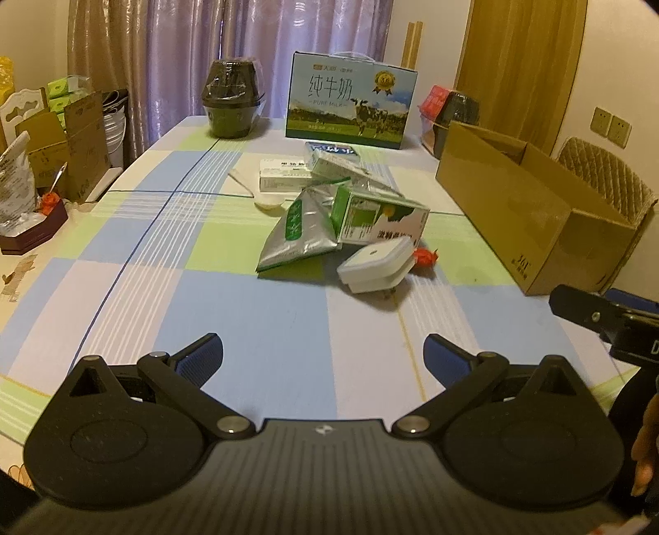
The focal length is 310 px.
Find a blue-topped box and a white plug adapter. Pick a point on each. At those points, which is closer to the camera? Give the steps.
Blue-topped box: at (331, 148), depth ≈ 46.8 cm
White plug adapter: at (377, 266), depth ≈ 26.6 cm
Depths: 26.6 < 46.8
Closer to the camera: white plug adapter
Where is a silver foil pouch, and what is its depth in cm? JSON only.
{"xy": [299, 231], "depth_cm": 31.2}
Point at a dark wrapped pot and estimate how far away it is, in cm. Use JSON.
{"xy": [233, 103], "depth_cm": 54.2}
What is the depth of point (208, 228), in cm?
36.1
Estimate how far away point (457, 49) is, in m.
0.690
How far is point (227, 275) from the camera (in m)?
0.301
